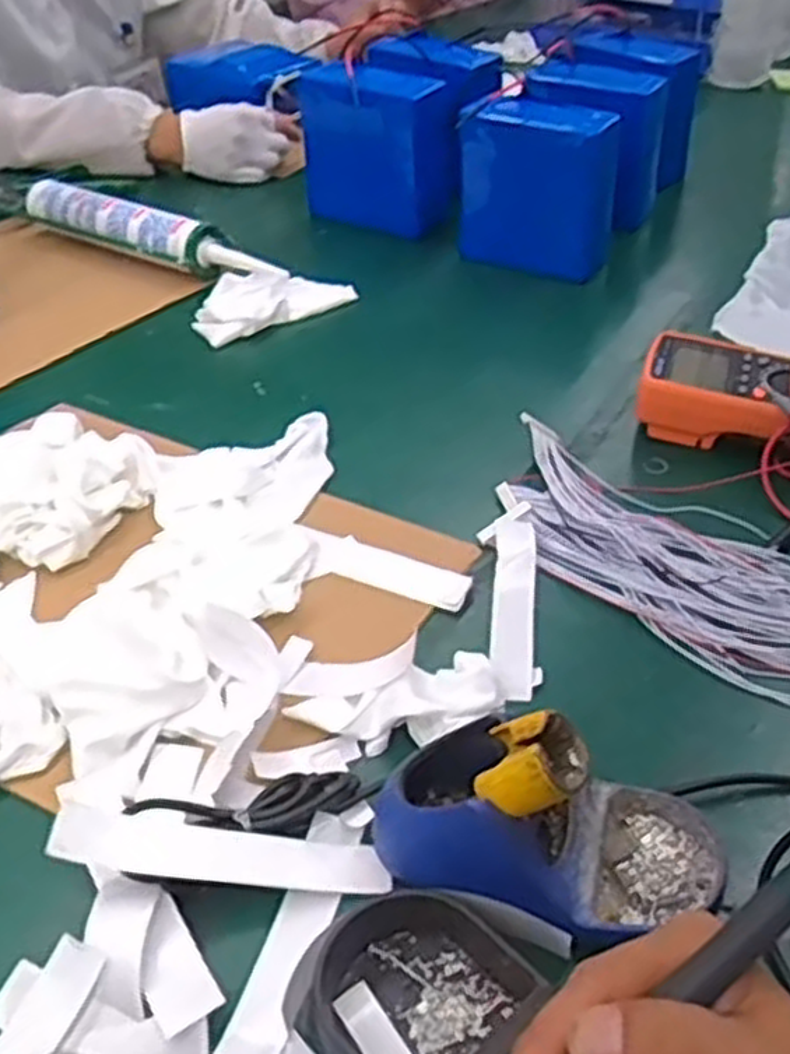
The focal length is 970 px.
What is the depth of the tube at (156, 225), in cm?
93.3
